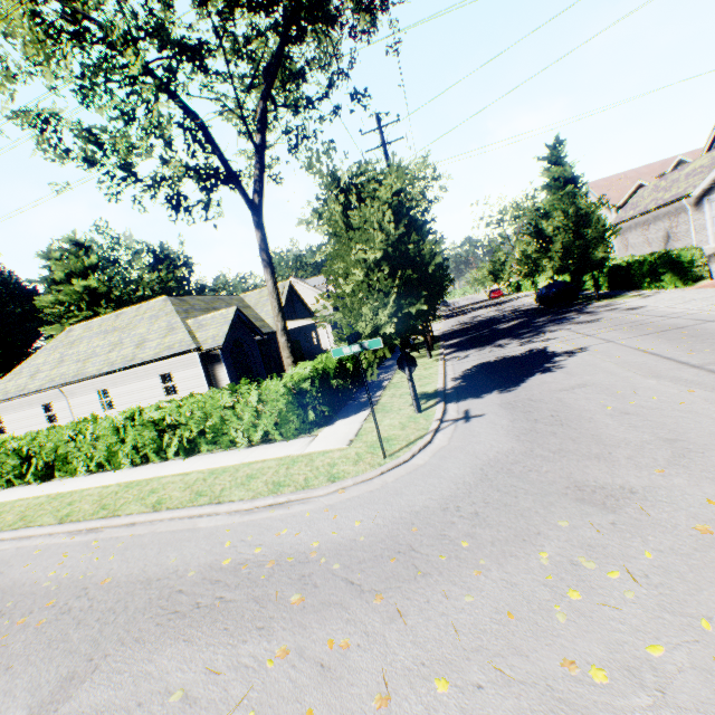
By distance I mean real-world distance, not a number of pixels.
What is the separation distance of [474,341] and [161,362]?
1823 cm

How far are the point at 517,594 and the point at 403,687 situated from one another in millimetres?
1296

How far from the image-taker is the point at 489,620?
10.2ft

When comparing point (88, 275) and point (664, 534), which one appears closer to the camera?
point (664, 534)

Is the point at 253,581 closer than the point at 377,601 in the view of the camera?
No

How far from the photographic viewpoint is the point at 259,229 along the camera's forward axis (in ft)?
51.6

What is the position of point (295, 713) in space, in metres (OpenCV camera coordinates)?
(-0.48, 2.76, 2.78)

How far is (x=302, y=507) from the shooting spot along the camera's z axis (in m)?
5.99

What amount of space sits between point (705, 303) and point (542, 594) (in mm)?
15856

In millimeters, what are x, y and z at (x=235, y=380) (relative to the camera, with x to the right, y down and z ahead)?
(-7427, 1390, 21703)

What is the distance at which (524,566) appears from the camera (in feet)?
11.8

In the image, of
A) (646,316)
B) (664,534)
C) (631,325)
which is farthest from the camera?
(646,316)

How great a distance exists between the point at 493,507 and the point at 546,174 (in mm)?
41410

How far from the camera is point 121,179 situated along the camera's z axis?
1473 centimetres

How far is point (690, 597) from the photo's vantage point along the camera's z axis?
287 centimetres

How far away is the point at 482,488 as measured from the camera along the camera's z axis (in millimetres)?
5160

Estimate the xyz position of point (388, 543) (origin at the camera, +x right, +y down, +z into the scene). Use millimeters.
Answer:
(386, 2337, 4492)

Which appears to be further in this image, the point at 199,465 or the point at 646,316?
the point at 646,316

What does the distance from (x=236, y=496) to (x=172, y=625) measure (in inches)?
113

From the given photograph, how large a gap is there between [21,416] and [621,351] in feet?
113

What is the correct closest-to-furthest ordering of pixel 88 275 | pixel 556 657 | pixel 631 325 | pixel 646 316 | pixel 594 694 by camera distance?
1. pixel 594 694
2. pixel 556 657
3. pixel 631 325
4. pixel 646 316
5. pixel 88 275

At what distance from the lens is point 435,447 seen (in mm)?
6988

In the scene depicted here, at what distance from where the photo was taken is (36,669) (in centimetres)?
395
